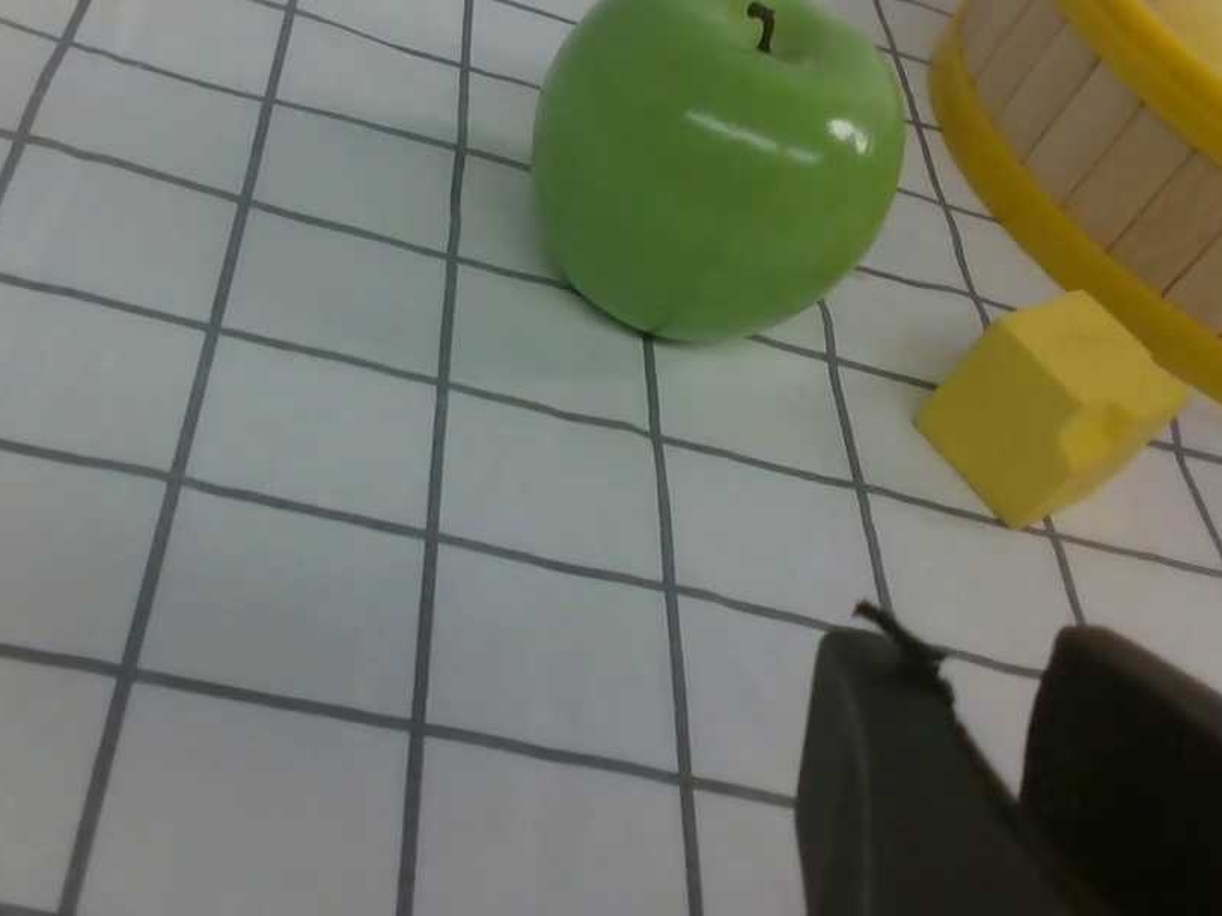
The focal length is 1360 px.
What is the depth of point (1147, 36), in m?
0.349
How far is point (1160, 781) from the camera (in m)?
0.096
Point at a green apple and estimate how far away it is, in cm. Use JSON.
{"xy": [716, 122], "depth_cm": 26.4}
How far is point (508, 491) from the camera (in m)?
0.264
